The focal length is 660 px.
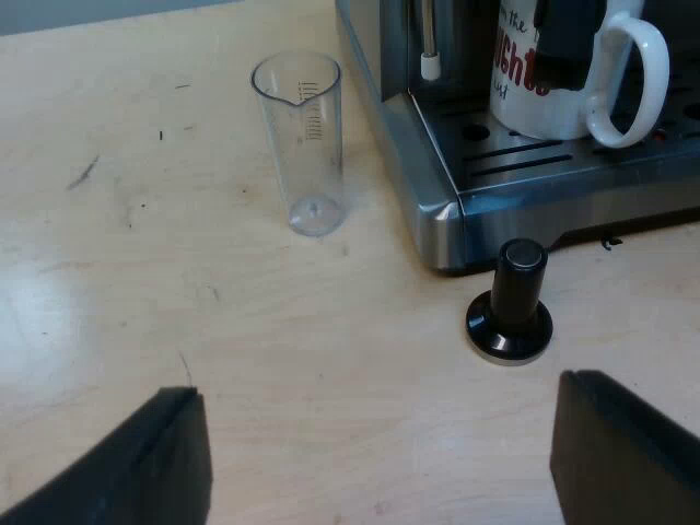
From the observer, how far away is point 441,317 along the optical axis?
0.403 metres

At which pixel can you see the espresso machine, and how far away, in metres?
(438, 208), 0.389 metres

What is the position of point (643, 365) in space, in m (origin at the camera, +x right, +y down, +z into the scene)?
(0.160, 0.049, 0.376)

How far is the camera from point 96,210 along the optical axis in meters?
0.476

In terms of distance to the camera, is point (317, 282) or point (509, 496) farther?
point (317, 282)

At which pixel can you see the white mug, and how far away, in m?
[547, 109], 0.404 m

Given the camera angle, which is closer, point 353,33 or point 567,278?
point 567,278

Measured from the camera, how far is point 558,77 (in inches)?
9.61

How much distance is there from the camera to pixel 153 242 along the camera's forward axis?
45.4cm

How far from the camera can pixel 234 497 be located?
0.335 meters

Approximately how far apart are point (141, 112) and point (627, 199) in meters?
0.382

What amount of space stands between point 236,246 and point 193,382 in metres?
0.107

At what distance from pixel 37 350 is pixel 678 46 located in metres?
0.478

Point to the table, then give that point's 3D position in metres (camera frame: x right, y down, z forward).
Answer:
(164, 284), at (-0.125, 0.004, 0.428)

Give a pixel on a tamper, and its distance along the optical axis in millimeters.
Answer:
(510,306), 359 millimeters

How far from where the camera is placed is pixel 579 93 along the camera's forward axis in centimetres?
39.2

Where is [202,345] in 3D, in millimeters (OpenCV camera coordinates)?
(-93, 39, 397)

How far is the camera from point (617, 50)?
0.371 m

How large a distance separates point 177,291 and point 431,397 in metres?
0.176

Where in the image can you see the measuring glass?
(299, 142)

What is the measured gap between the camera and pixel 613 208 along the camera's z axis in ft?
1.336

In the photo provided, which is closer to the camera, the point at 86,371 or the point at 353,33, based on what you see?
the point at 86,371
